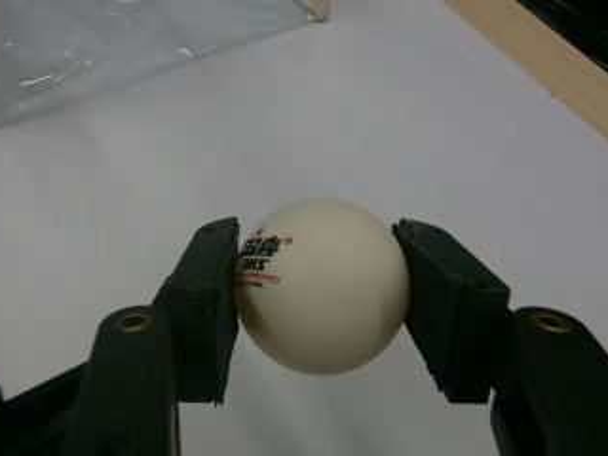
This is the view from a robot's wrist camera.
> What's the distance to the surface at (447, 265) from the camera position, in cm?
7.7 cm
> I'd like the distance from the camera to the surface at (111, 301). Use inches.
6.6 in
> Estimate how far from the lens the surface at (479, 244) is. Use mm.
210 mm
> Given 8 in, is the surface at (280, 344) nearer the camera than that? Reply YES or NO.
YES
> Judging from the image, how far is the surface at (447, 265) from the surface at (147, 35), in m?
0.241 m
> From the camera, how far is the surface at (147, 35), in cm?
24.5 cm
